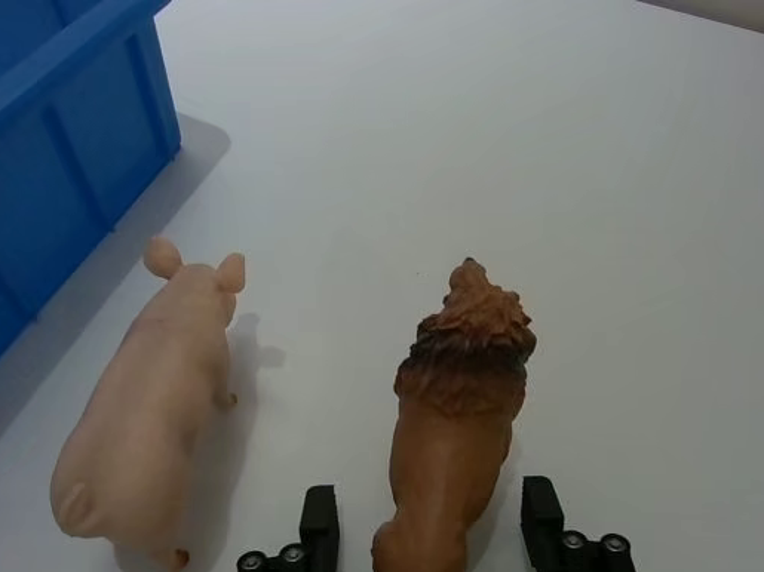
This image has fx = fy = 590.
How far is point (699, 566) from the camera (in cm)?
18.5
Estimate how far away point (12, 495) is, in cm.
17.3
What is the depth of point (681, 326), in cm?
24.1
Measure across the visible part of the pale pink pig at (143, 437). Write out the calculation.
Actual size ≈ 8.0 cm
Opposite edges: (112, 541), (196, 264)
Apparent size = √((196 - 112)² + (541 - 264)²) = 289 px
